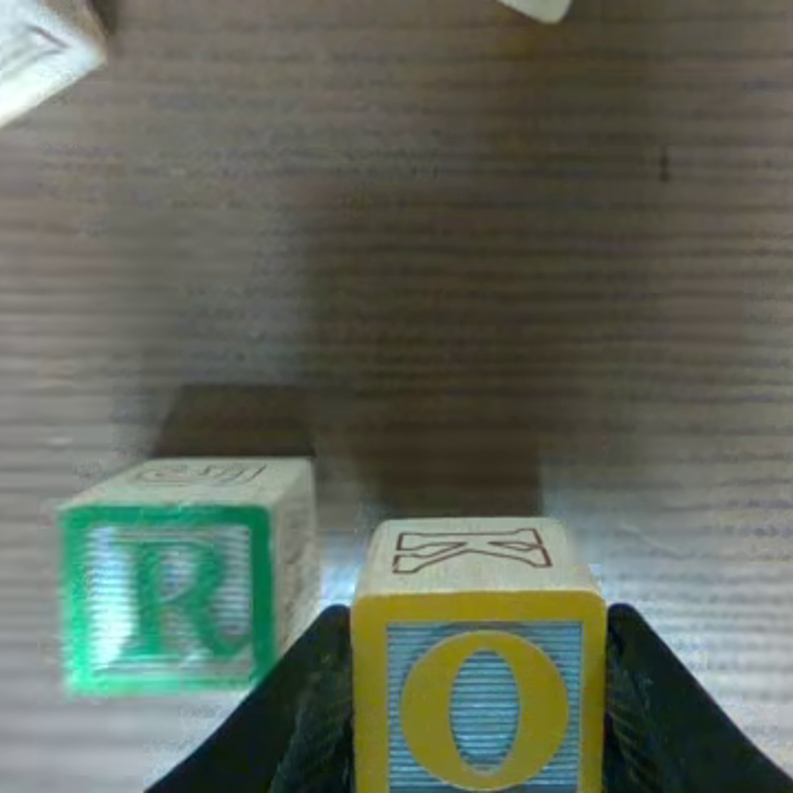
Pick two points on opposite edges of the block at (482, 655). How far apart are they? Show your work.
True size ≈ 2.8 cm
Edges: (353, 655), (602, 655)
Size in pixels = 602 - 353 = 249 px
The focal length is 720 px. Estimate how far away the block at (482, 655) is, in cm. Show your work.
Distance = focal length · true size / size in pixels = 720 · 2.8 / 249 = 8.1 cm
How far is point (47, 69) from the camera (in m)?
0.114
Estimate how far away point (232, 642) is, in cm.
10.1
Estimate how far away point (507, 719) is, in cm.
8.1
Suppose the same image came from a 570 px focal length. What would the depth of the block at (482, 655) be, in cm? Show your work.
Distance = focal length · true size / size in pixels = 570 · 2.8 / 249 = 6.4 cm
